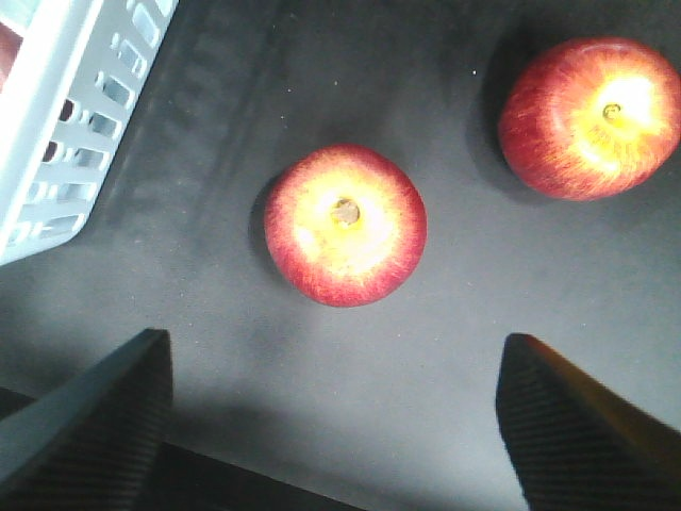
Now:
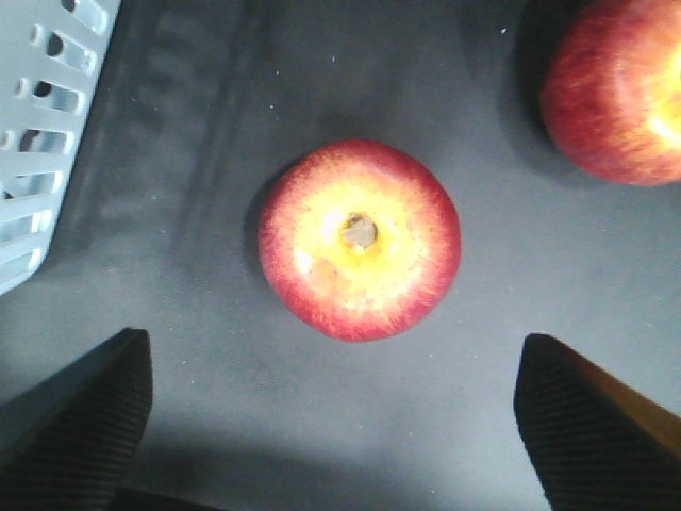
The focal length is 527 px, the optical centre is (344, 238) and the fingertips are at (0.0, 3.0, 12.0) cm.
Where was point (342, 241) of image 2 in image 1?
[331, 218]
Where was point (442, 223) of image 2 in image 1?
[410, 210]
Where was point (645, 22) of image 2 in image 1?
[574, 70]
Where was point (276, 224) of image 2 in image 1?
[280, 202]
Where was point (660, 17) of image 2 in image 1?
[586, 67]
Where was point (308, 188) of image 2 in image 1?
[308, 176]
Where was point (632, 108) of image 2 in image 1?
[562, 134]
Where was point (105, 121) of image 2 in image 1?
[145, 118]
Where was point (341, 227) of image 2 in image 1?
[331, 206]
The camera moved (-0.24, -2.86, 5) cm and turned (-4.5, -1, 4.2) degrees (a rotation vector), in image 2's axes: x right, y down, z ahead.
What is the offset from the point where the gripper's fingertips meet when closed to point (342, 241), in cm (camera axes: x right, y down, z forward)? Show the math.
Same point in image 1: (331, 218)
Lens distortion: small
Without the rotation = (331, 218) rotated by (4.5, 1, -4.2) degrees = (337, 177)
Shift in y = 177 − 241 = -64 px
Pixels from centre = 177 − 238 = -61 px
Depth = (focal length × move down − pixels from centre × move ahead) / shift = (527 × (-2.86) − (-61) × 5) / (-64) = (-1507.22 − (-305)) / (-64) = -1202.22 / (-64) = 18.8 cm
Right of the camera = (x − centre x) × depth / focal length = (342 − 344) × 18.8 / 527 = -0.1 cm
Down from the camera = (y − centre y) × depth / focal length = (241 − 238) × 18.8 / 527 = 0.1 cm
From the fingertips = (right, down, depth) − fingertips = (-0.1, 0.1, 18.8) − (0.0, 3.0, 12.0) = (-0.1, -2.9, 6.8) cm
Would the fingertips close on that exact spot? no
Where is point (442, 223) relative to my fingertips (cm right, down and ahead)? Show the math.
Same point in image 1: (410, 210)
Lens distortion: small
Without the rotation = (410, 210) rotated by (4.5, 1, -4.2) degrees = (416, 163)
Shift in y = 163 − 223 = -60 px
Pixels from centre = 163 − 238 = -75 px
Depth = (focal length × move down − pixels from centre × move ahead) / shift = (527 × (-2.86) − (-75) × 5) / (-60) = (-1507.22 − (-375)) / (-60) = -1132.22 / (-60) = 18.9 cm
Right of the camera = (x − centre x) × depth / focal length = (442 − 344) × 18.9 / 527 = 3.5 cm
Down from the camera = (y − centre y) × depth / focal length = (223 − 238) × 18.9 / 527 = -0.5 cm
From the fingertips = (right, down, depth) − fingertips = (3.5, -0.5, 18.9) − (0.0, 3.0, 12.0) = (3.5, -3.5, 6.9) cm
Would the fingertips close on that exact spot? no
